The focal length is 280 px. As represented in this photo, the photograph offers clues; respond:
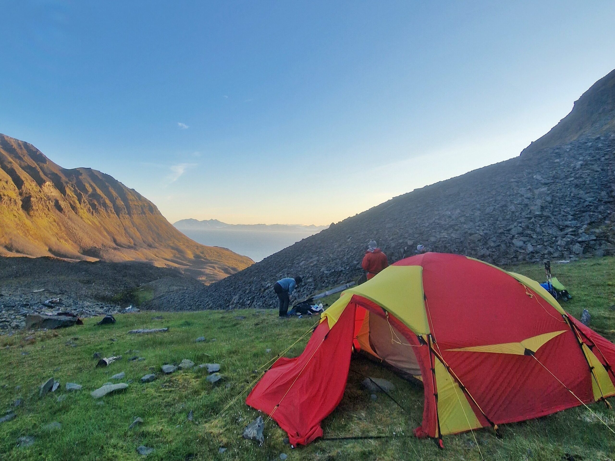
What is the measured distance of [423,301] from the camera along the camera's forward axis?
209 inches

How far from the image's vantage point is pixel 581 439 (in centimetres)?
390

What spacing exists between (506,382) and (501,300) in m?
1.46

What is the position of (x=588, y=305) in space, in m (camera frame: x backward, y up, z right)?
(-8.48, -2.25, 8.47)

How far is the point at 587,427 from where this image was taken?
162 inches

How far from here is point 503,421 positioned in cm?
441

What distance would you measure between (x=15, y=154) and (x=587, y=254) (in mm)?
115546

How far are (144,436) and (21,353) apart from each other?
7.53 metres

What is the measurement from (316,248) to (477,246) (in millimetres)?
14932

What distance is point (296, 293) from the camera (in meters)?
18.7

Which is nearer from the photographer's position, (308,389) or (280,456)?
(280,456)

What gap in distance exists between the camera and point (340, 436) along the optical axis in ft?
14.5

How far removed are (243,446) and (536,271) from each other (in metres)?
13.8

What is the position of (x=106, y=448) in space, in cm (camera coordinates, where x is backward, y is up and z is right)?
(-421, -327, -301)

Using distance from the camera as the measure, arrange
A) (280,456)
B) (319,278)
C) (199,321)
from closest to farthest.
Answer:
1. (280,456)
2. (199,321)
3. (319,278)

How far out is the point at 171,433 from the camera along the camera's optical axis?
15.0 feet

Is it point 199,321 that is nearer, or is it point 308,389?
point 308,389

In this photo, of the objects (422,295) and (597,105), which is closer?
(422,295)

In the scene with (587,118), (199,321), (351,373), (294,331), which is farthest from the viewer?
(587,118)

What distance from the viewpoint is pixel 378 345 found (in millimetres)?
7066

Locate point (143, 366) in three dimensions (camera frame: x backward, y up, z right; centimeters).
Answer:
(-730, -353, -427)

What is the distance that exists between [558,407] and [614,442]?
3.03ft

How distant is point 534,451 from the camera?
370cm
